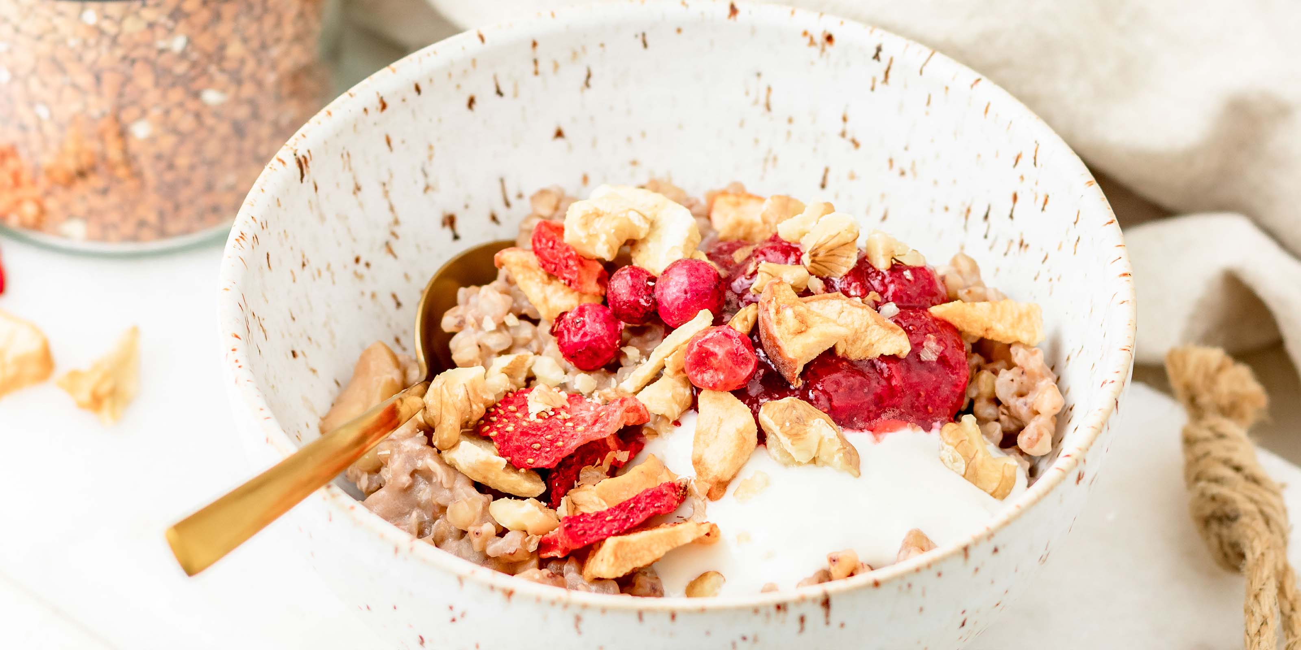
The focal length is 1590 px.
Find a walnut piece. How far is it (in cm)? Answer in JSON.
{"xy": [644, 547], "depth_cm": 24.9}
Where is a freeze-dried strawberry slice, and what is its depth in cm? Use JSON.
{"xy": [553, 427], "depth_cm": 27.1}
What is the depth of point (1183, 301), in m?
0.357
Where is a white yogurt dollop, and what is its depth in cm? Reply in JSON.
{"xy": [825, 510], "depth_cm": 25.6}
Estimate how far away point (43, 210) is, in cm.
37.0
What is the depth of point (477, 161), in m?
0.320
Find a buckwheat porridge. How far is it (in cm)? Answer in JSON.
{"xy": [712, 399], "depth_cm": 27.0}
